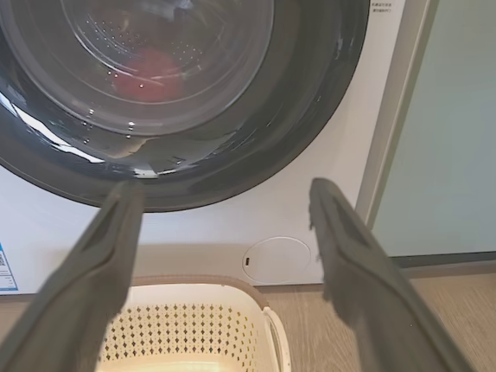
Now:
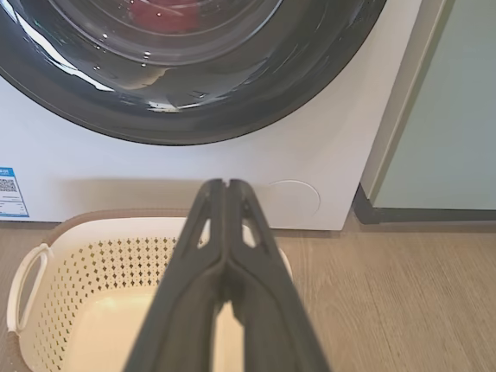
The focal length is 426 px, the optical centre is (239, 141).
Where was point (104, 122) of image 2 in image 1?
[91, 193]
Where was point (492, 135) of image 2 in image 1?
[472, 179]
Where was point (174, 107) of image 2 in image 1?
[154, 173]
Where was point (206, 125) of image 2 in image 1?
[193, 189]
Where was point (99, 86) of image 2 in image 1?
[91, 159]
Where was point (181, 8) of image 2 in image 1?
[163, 78]
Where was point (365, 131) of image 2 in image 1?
[350, 184]
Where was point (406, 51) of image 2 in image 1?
[381, 106]
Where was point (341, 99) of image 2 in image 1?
[323, 156]
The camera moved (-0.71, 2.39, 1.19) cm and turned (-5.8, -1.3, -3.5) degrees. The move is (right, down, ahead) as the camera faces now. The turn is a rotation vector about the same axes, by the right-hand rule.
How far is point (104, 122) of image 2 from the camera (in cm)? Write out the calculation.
Match in image 1: (91, 193)
Lens distortion: small
With the camera's turn undone = (91, 193) rotated by (5.8, 1.3, 3.5) degrees = (101, 141)
Disparity in y = 141 - 122 = 19 px
Pixels from centre = 141 - 141 = 0 px
Depth = (focal length * move down - pixels from centre * move ahead) / disparity = (426 * 2.39 - 0 * 1.19) / 19 = (1018.14 - 0) / 19 = 1018.14 / 19 = 53.6 cm
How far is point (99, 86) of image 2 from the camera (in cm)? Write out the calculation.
Match in image 1: (91, 159)
Lens distortion: small
With the camera's turn undone = (91, 159) rotated by (5.8, 1.3, 3.5) degrees = (102, 107)
Disparity in y = 107 - 86 = 21 px
Pixels from centre = 107 - 141 = -34 px
Depth = (focal length * move down - pixels from centre * move ahead) / disparity = (426 * 2.39 - (-34) * 1.19) / 21 = (1018.14 - (-40.46)) / 21 = 1058.6 / 21 = 50.4 cm
